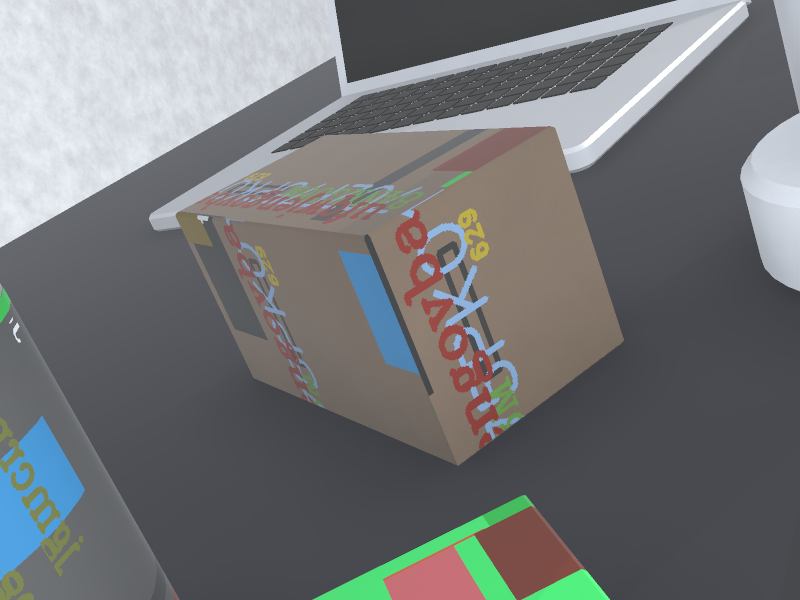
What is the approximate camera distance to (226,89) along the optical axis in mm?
3663

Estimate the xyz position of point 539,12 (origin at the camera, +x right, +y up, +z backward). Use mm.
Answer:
(97, 199, -700)

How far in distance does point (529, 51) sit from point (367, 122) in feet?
0.41

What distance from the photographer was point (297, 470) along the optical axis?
1.012 feet

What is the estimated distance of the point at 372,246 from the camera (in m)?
0.25

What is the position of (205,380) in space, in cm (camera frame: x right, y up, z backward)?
(-7.8, -3.2, -40.4)

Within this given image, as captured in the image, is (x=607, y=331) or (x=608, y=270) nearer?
(x=607, y=331)

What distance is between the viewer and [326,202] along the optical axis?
0.30 meters

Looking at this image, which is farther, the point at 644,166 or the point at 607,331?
the point at 644,166

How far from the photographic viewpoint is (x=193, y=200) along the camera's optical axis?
2.210 ft

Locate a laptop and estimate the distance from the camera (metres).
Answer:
[498, 72], 0.679 metres

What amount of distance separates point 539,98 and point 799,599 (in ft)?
1.38

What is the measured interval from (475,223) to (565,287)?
38mm

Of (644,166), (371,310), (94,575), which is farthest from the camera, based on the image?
(644,166)

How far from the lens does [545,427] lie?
10.96 inches

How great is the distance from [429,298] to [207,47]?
11.574 ft

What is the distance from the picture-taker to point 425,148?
0.31 meters

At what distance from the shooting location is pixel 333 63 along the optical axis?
1.14 meters
